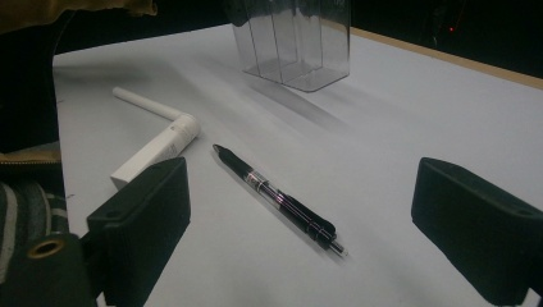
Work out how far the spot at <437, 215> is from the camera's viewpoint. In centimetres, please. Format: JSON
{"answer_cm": 8.7}
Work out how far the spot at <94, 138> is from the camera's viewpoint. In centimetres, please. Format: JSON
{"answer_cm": 28.3}
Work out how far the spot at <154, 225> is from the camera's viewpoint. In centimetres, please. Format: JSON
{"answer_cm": 7.1}
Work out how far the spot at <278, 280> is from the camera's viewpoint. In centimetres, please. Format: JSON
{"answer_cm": 16.2}
